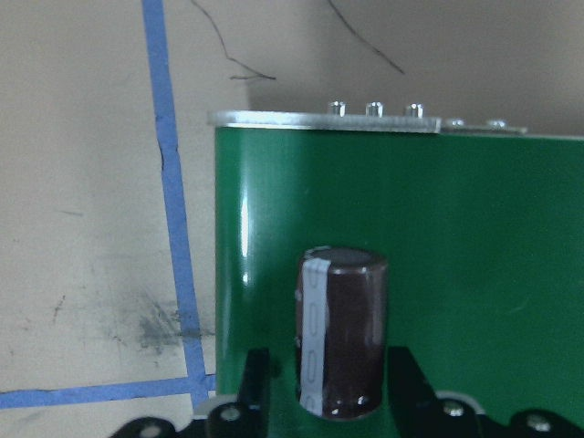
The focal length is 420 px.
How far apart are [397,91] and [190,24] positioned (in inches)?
4.29

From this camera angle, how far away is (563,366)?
17.4 cm

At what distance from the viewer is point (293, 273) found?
158 millimetres

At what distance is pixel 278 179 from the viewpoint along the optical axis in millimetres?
152

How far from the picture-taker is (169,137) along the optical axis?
8.56 inches

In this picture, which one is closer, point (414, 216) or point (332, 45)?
point (414, 216)

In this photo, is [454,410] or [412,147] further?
[412,147]

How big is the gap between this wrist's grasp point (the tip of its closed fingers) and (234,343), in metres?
0.037

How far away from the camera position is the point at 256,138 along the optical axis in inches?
5.87

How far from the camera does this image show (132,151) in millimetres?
218

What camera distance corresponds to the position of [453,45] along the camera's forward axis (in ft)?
0.702

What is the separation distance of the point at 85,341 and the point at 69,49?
0.155 metres

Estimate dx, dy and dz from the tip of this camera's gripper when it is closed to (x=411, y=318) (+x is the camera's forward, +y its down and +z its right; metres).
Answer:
(0.004, -0.020, 0.033)

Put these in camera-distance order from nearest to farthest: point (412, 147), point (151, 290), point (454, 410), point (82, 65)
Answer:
point (454, 410)
point (412, 147)
point (82, 65)
point (151, 290)

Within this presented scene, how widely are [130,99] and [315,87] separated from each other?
94mm

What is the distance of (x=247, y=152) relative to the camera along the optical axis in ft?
0.492

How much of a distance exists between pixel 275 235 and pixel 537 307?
10.9cm

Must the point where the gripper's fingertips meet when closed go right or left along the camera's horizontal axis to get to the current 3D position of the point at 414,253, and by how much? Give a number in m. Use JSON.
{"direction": "right", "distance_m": 0.033}

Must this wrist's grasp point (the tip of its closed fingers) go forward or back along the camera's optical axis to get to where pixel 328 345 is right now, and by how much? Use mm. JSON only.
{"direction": "back", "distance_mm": 31}

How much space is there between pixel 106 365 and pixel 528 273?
0.724ft

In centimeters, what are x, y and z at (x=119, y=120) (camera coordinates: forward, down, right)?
(21.5, -5.0, -9.0)

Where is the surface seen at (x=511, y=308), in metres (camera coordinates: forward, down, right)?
(0.168, 0.036, 0.086)

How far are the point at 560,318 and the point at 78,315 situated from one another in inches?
9.31

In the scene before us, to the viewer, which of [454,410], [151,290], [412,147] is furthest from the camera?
[151,290]

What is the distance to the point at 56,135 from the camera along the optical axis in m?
0.215

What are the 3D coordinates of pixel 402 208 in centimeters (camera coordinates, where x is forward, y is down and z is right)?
(15.7, -0.4, 4.0)

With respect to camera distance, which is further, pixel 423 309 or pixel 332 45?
pixel 332 45
